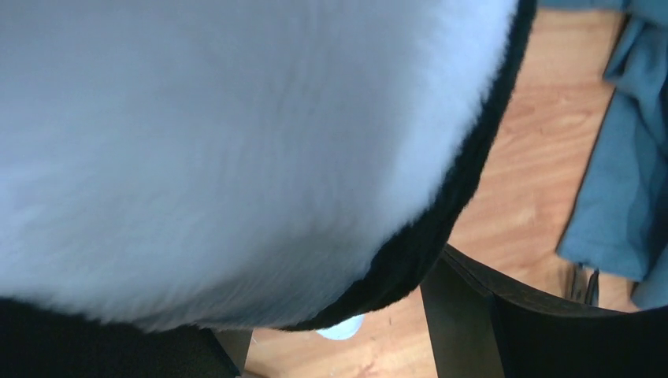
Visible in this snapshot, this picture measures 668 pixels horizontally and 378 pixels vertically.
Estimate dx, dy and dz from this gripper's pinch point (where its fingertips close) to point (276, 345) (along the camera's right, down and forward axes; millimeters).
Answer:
(-44, 89, 89)

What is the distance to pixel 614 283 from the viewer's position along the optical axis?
12.35 inches

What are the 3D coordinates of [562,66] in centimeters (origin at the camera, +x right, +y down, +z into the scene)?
(16.3, -9.2, 24.6)

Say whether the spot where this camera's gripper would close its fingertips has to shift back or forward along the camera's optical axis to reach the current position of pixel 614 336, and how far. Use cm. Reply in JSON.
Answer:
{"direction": "back", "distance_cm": 10.5}

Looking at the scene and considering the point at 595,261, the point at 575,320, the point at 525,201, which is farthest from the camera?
the point at 595,261

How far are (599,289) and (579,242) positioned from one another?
4.2 centimetres

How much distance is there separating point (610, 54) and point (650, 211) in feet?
0.463

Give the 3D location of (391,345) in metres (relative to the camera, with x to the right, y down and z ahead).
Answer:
(0.041, 0.119, 0.265)

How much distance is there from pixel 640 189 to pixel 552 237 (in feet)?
0.286

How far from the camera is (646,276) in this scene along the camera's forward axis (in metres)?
0.301

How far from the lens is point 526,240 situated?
0.903 feet

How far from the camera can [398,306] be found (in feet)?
0.843

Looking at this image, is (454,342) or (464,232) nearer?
(454,342)

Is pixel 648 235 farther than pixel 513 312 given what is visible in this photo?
Yes

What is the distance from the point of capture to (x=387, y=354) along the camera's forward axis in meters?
0.265

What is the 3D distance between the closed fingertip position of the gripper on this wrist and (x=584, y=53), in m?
0.239

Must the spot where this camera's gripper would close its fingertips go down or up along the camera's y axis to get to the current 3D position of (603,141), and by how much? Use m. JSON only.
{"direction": "up", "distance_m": 0.059}

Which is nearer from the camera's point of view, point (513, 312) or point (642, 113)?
point (513, 312)

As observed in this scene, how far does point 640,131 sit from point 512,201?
121 millimetres

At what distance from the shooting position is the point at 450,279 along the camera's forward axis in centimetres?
10.1

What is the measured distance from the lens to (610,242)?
0.295m

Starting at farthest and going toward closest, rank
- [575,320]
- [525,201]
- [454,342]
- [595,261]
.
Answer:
[595,261], [525,201], [454,342], [575,320]

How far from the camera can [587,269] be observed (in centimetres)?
29.2

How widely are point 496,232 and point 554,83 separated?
11.8 cm

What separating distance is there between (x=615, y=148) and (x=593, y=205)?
4.9cm

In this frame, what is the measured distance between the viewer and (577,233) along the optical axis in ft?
0.922

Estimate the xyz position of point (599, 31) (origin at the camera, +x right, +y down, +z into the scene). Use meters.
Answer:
(0.191, -0.119, 0.247)
